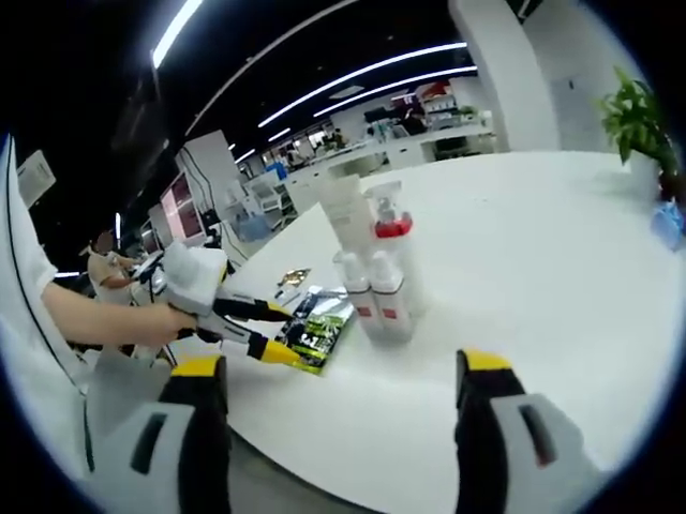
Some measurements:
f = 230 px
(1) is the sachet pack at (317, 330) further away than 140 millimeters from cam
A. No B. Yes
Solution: B.
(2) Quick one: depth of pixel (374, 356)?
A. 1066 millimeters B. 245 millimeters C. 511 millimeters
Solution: B.
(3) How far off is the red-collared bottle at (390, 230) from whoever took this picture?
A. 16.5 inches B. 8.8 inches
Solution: B.
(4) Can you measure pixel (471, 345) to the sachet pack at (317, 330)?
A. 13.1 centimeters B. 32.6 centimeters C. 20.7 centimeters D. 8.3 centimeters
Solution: C.
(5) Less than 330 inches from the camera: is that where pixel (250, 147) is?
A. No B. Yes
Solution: B.
